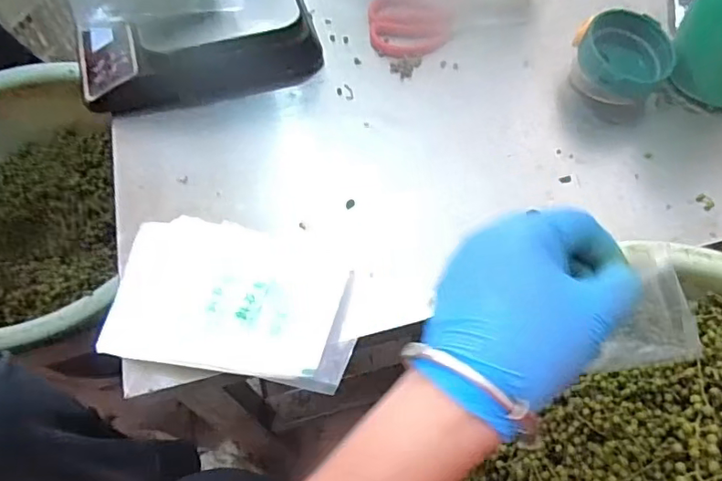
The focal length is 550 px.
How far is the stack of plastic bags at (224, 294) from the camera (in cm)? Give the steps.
Endpoints: (110, 309), (355, 342)
Actual span ≈ 18.3 cm
Apparent span = √((355 − 110)² + (342 − 309)²) = 247 px
Depth = focal length × actual span / apparent span = 550 × 18.3 / 247 = 40.7 cm
